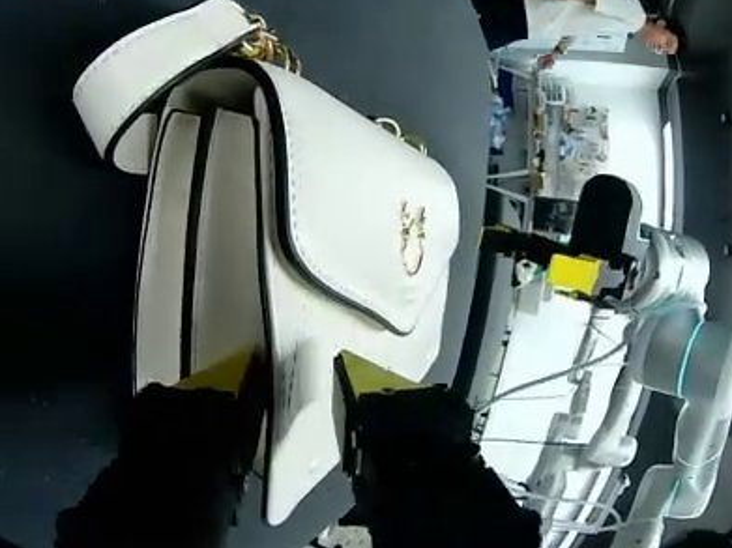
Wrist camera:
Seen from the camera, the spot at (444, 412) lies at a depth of 3.5 inches.
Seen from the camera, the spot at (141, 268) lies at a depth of 4.4 inches.
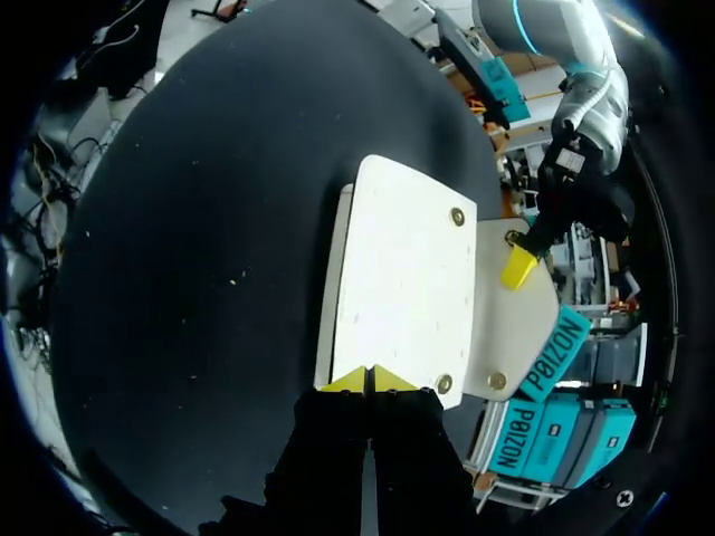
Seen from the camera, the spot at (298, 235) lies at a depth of 7.1 inches.
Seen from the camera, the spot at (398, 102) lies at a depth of 11.0 inches.
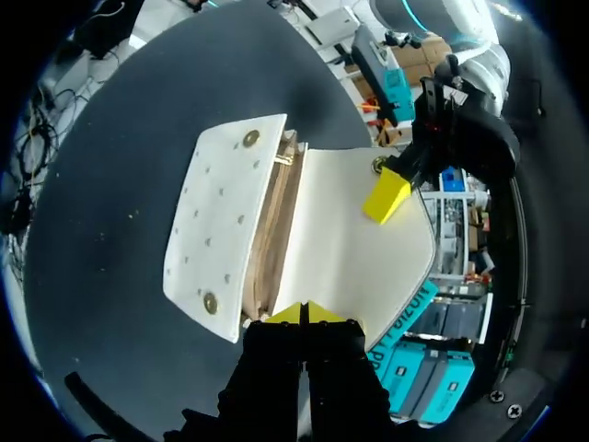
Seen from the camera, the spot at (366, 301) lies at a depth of 5.5 inches.
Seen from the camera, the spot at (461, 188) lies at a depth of 84.6 inches.
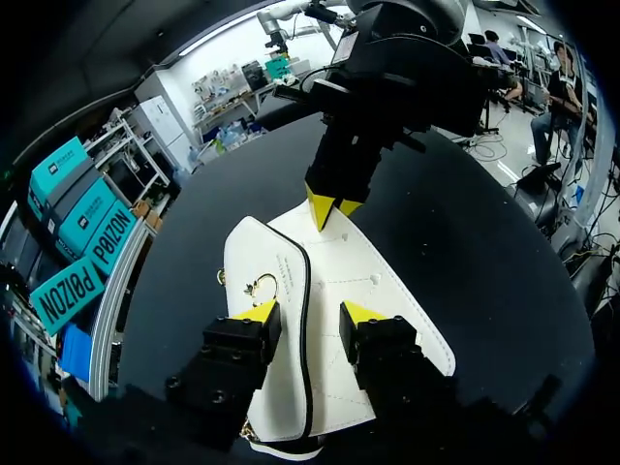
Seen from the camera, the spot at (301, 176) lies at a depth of 13.8 inches.
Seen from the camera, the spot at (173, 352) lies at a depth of 7.8 inches.
